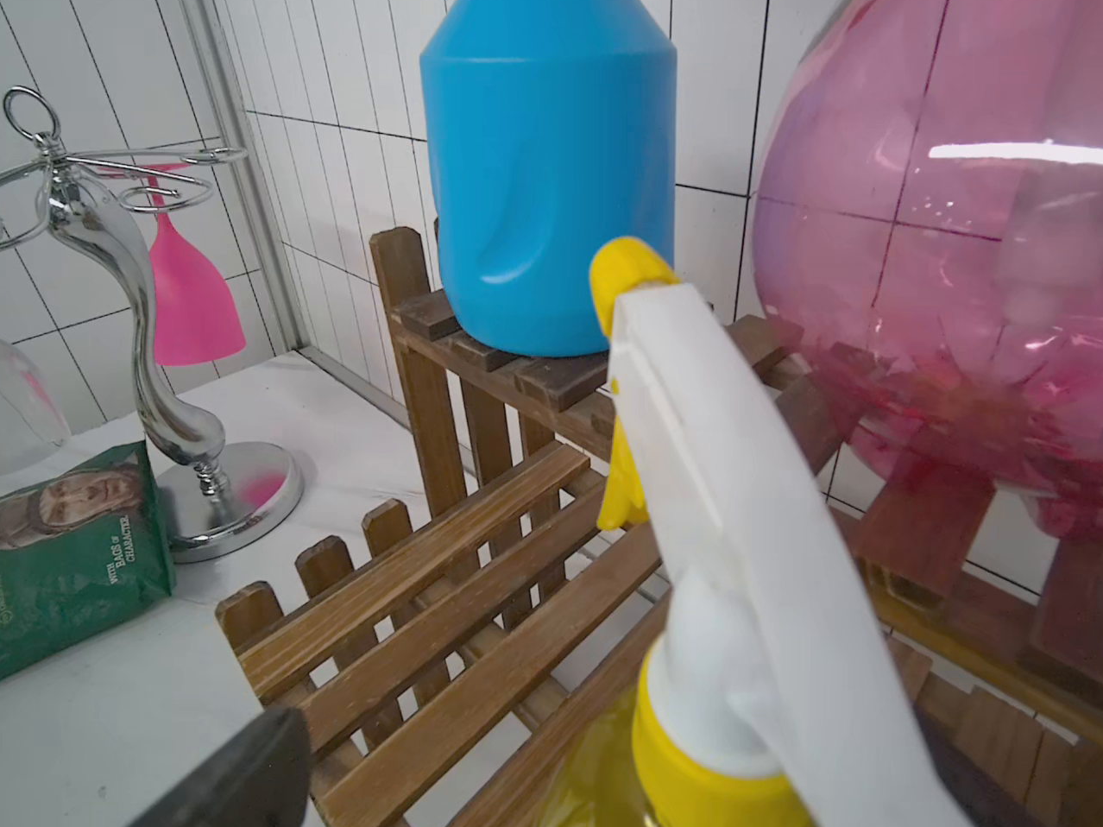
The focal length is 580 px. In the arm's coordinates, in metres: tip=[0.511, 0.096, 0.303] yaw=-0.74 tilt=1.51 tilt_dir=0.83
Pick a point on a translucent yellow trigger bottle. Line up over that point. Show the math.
Translucent yellow trigger bottle: at (760, 729)
Where the gripper would land: (592, 824)
Gap right in the image ~ 0.020 m
Gap up in the image ~ -0.014 m (as if seen from straight overhead; perspective puts the point's pixel above the landing spot)
Image right, in the arm's axes = (cos(yaw), sin(yaw)) = (cos(-0.74), sin(-0.74)) = (0.738, -0.674)
Image up, in the arm's axes = (-sin(yaw), cos(yaw)) = (0.674, 0.738)
Move = gap right * image right + gap up * image up = 0.020 * (0.738, -0.674) + (-0.014) * (0.674, 0.738) = (0.005, -0.024) m
Target = tip + move = (0.511, 0.096) + (0.005, -0.024) = (0.516, 0.072) m
Distance to move = sqrt(0.005**2 + (-0.024)**2) = 0.025 m
Lined up to begin with (within 0.02 m)? 0.025 >= 0.02, so no
